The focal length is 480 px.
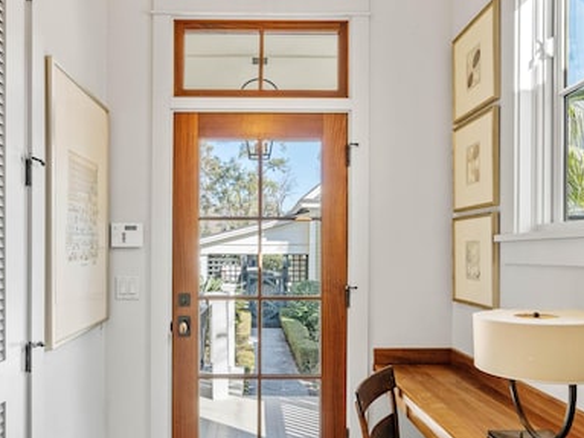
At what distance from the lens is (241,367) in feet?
7.83

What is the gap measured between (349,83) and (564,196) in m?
1.14

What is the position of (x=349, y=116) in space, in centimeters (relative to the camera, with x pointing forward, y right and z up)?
(248, 29, 51)

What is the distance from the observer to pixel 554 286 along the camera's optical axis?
1.62 m

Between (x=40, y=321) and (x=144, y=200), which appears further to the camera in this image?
(x=144, y=200)

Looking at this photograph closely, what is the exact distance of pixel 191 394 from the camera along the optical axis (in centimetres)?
233

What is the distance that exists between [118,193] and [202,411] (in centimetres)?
119

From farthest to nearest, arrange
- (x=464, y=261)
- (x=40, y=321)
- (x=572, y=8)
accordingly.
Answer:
(x=464, y=261) → (x=572, y=8) → (x=40, y=321)

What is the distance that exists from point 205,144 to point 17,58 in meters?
1.05

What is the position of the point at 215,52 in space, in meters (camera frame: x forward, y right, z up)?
(2.50, -0.40, 0.85)

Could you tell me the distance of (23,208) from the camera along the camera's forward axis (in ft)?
4.85

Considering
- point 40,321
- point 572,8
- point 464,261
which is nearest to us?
point 40,321

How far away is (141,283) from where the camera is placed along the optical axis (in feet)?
7.64

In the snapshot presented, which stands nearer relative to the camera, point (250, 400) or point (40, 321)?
point (40, 321)

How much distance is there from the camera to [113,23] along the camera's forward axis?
7.88ft

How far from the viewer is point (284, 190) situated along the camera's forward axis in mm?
2455

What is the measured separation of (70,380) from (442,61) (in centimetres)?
231

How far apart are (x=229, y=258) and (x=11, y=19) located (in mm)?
1381

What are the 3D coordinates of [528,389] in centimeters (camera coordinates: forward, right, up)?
(172, 84, -61)

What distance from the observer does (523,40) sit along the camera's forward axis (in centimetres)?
191

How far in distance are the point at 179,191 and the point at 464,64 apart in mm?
1494

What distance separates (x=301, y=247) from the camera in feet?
8.04
